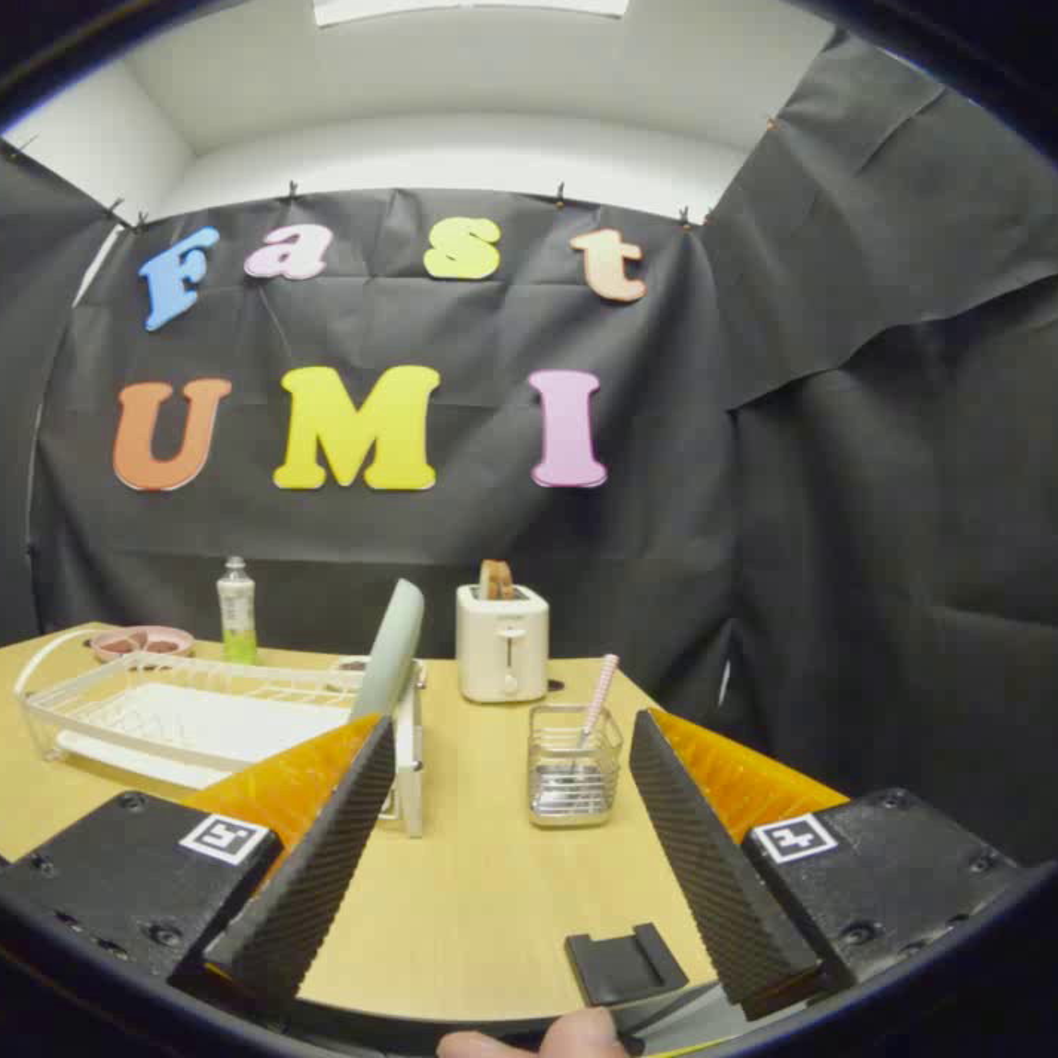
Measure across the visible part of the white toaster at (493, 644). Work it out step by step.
True size ≈ 12.7 cm
Endpoints: (455, 644), (547, 644)
Size in the image = 547 - 455 = 92 px
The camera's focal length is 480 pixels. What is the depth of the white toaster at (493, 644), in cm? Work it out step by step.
Distance = focal length × true size / size in the image = 480 × 12.7 / 92 = 66.3 cm
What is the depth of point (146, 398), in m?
0.823
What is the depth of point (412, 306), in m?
0.959
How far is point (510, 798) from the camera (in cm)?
35.8
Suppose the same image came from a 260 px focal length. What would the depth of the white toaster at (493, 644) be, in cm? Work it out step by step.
Distance = focal length × true size / size in the image = 260 × 12.7 / 92 = 35.9 cm
